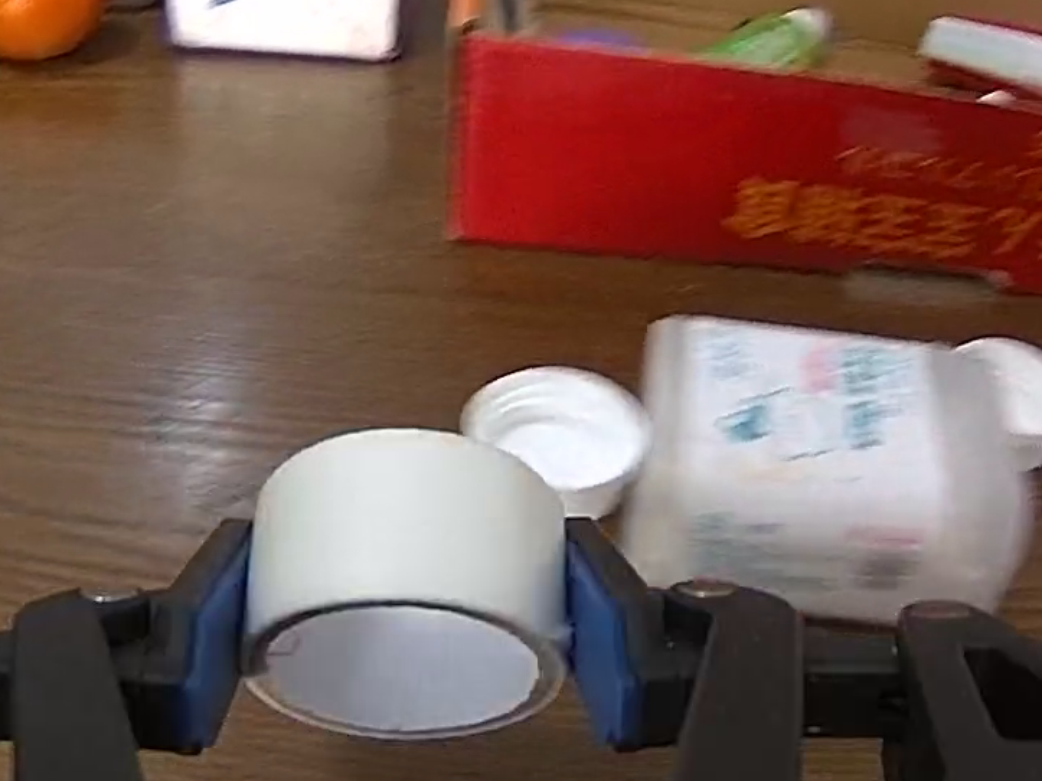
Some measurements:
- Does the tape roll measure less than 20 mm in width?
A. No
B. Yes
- A
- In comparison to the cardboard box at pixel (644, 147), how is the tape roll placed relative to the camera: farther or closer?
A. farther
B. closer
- B
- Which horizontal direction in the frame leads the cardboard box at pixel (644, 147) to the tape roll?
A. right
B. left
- B
